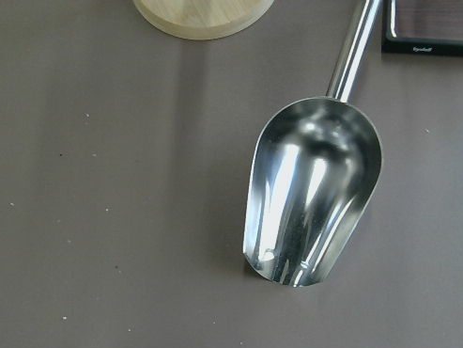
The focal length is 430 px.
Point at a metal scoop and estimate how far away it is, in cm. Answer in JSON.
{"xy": [318, 154], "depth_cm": 35.0}
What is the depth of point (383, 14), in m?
0.396
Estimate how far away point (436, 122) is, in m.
0.376
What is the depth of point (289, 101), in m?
0.388
